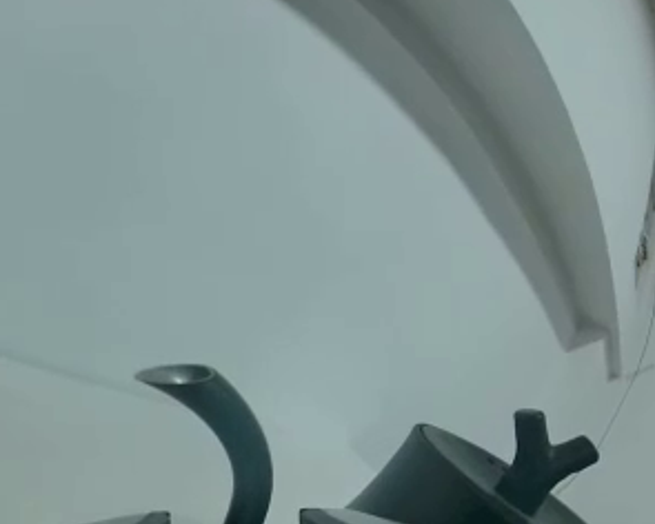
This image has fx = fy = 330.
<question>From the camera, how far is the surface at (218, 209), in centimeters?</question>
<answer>42.4</answer>
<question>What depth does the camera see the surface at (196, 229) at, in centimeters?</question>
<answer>41.0</answer>
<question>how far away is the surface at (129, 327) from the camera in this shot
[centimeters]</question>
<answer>37.4</answer>
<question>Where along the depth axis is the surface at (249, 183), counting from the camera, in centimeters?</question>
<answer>44.3</answer>
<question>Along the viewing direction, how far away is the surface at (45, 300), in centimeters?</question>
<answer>30.7</answer>
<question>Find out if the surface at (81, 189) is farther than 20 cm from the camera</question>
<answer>yes</answer>
